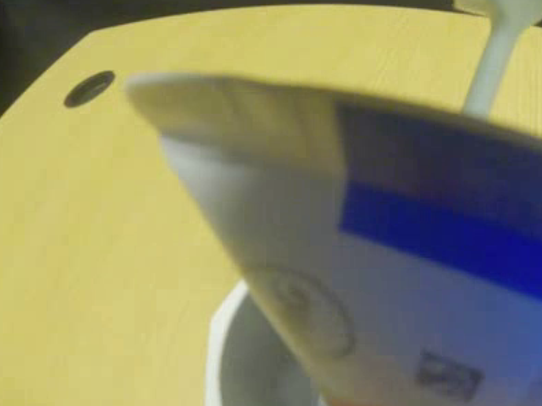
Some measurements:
Query: Estimate the distance from the camera to the spot at pixel (62, 185).
a. 296mm b. 578mm
Result: a
Query: Tell me: the spot at pixel (131, 195) or the spot at pixel (113, 333), which is nearer the camera?
a. the spot at pixel (131, 195) b. the spot at pixel (113, 333)
Result: b
Query: Can you see whether the spot at pixel (369, 13) or the spot at pixel (33, 221) is farther from the camera?
a. the spot at pixel (369, 13) b. the spot at pixel (33, 221)
Result: a
Query: Tell me how far into the scene the spot at pixel (65, 130) sits, measured from the camera.
a. 220mm b. 539mm c. 141mm d. 345mm
Result: d
Query: Tell me the distance between the camera and the spot at pixel (159, 259).
a. 452mm b. 227mm
Result: b
Query: In the actual world, the spot at pixel (113, 333) is how far from the spot at pixel (159, 259)?
a. 35mm b. 49mm
Result: b
